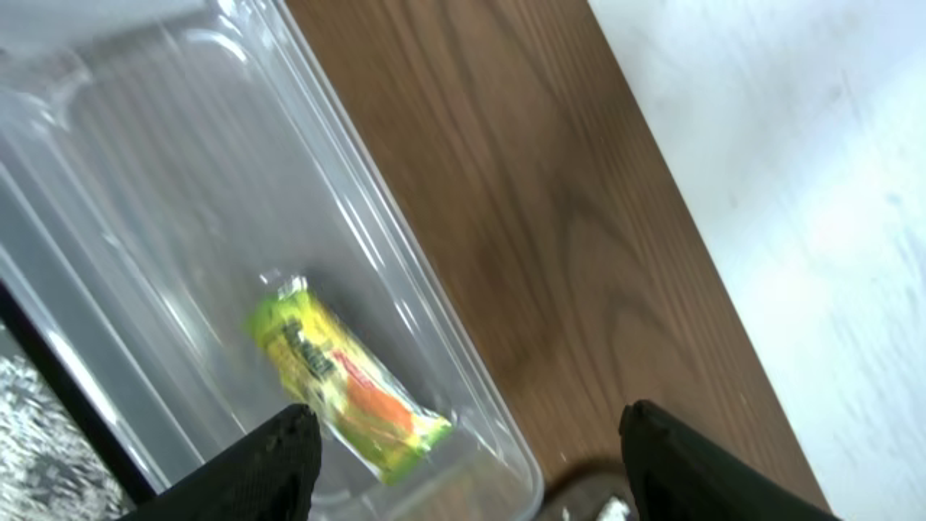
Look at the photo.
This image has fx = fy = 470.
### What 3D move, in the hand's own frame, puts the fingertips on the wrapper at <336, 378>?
left: 7.3 centimeters, down: 10.6 centimeters and forward: 14.0 centimeters

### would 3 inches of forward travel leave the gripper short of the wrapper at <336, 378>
yes

